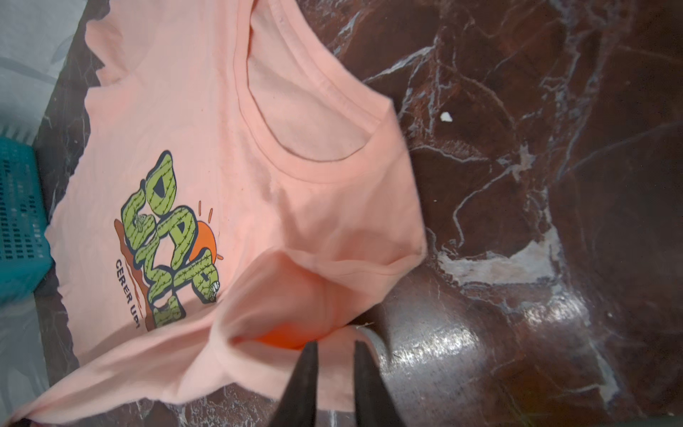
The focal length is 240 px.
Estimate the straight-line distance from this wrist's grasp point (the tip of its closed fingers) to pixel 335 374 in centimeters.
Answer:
4.6

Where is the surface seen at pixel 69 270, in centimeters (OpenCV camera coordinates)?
(-53.1, 10.4, 48.4)

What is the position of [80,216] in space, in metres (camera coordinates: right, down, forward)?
(-0.470, 0.001, 0.448)

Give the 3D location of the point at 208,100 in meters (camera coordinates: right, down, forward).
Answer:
(-0.137, -0.118, 0.266)

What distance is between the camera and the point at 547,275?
13.4 cm

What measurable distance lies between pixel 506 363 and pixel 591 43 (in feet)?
0.56

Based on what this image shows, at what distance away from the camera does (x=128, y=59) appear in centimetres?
34.7

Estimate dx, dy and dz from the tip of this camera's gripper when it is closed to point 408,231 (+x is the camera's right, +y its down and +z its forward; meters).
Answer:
(0.052, -0.040, 0.071)

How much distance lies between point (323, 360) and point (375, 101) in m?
0.16

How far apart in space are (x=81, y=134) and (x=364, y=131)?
55.7 cm

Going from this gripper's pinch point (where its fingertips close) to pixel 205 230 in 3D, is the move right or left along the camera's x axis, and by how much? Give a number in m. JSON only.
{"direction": "left", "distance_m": 0.144}

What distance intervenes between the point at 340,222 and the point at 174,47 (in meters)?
0.30

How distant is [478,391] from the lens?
152mm

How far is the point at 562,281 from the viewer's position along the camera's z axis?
0.13 meters

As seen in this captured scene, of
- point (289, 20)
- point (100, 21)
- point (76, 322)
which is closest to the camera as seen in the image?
point (289, 20)

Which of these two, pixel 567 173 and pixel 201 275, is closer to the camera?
pixel 567 173

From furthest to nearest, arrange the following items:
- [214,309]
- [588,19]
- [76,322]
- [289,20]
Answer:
[76,322]
[214,309]
[289,20]
[588,19]

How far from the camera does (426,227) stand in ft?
0.54

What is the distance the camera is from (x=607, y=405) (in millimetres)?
124

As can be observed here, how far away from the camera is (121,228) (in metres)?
0.37

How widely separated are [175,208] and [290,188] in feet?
0.60

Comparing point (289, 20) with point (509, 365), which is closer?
point (509, 365)

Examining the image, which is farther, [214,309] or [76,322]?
[76,322]

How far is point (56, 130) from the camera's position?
0.50m

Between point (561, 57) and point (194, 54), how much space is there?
1.084 feet

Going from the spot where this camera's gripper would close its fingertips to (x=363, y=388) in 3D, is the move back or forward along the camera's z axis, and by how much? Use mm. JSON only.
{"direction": "back", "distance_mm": 25}

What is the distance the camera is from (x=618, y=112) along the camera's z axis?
0.12m
